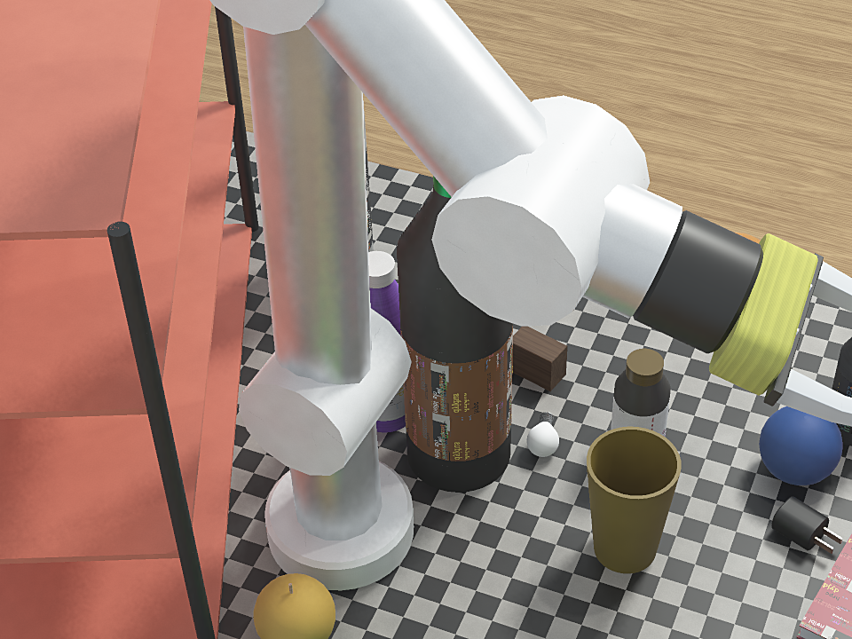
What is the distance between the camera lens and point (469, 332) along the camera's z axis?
119.9 cm

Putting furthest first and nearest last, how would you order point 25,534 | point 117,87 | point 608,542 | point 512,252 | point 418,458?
point 418,458, point 608,542, point 25,534, point 117,87, point 512,252

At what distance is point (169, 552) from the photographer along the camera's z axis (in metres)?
1.102

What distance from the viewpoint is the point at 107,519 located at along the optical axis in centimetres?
112.4

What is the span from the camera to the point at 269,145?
0.985m

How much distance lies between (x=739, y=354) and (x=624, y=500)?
1.126 feet

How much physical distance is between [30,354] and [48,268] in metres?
0.081

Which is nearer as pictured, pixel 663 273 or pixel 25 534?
pixel 663 273

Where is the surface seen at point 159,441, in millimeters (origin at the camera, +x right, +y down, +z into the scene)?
(-168, 77, 1010)

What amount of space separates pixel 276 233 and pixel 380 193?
0.573 metres

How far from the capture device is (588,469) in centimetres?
120.6

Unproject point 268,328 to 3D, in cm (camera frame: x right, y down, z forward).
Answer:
(-14.5, 0.9, 147.3)

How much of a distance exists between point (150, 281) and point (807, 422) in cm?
54.4

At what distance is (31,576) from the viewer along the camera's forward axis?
127.4 centimetres

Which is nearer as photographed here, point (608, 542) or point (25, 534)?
point (25, 534)

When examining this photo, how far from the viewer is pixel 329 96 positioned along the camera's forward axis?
95.2 centimetres

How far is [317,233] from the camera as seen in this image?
3.364 feet
